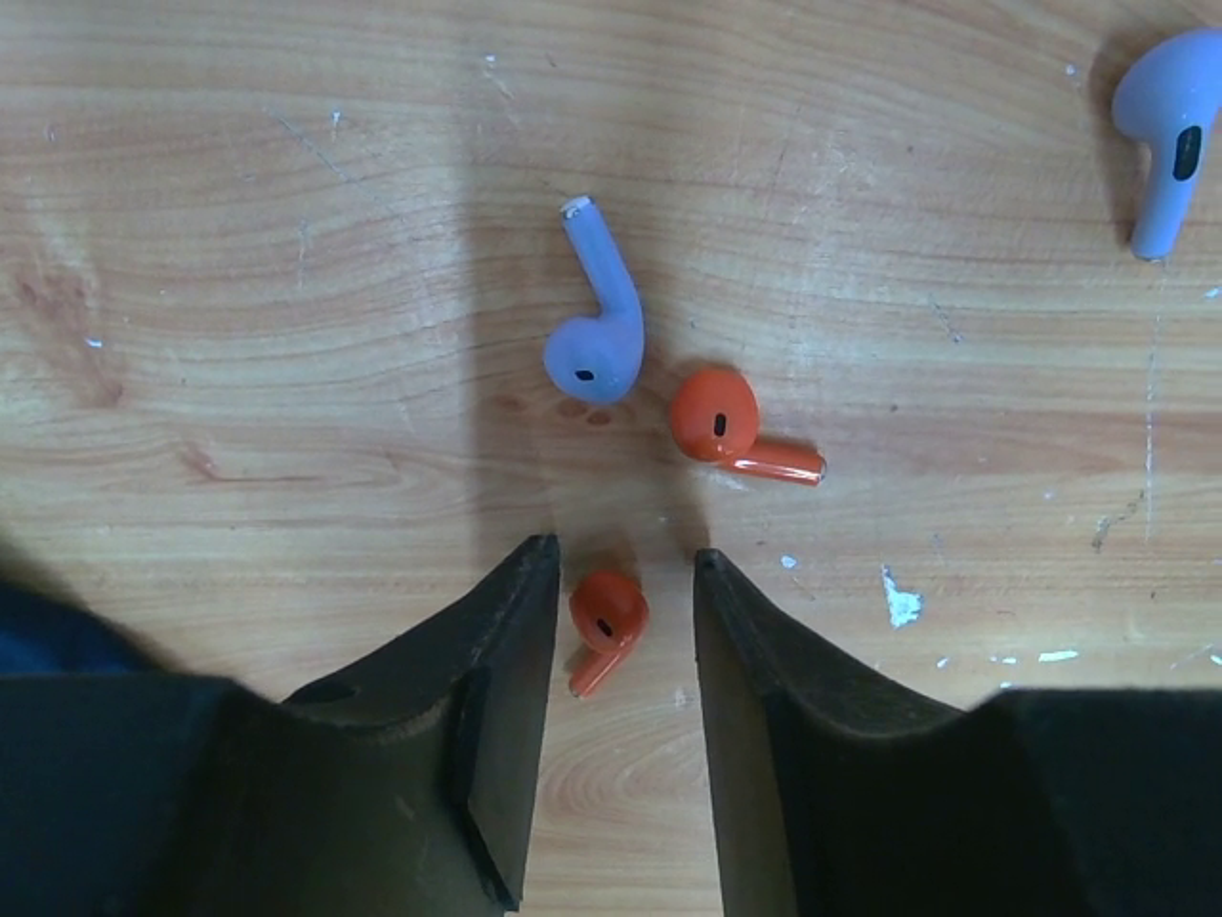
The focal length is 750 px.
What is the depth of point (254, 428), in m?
0.136
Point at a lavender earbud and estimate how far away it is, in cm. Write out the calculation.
Location: (1165, 104)
Edges: (1166, 42), (1166, 256)
Size in pixels = 256 - 42 = 214 px
Physical size ≈ 3.2 cm
Distance from the camera = focal length × physical size / size in pixels = 750 × 3.2 / 214 = 11.2 cm
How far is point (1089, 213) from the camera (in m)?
0.122
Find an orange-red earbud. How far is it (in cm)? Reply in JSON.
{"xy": [715, 411], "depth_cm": 12.8}
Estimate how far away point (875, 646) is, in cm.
16.5
